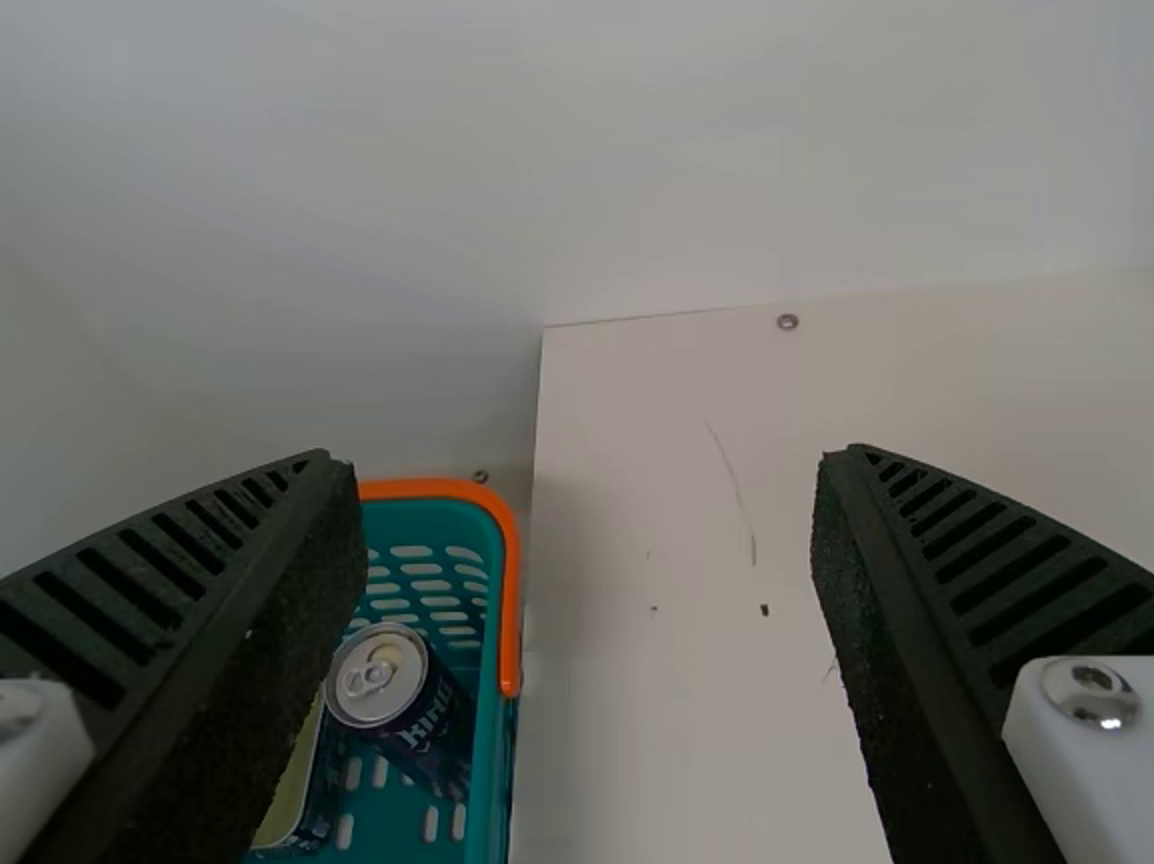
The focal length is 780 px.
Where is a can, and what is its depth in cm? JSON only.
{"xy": [393, 693], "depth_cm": 39.0}
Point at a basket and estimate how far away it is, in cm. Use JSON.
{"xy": [443, 541], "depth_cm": 44.7}
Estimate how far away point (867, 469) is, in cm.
11.1
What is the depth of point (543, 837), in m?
0.35
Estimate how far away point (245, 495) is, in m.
0.10
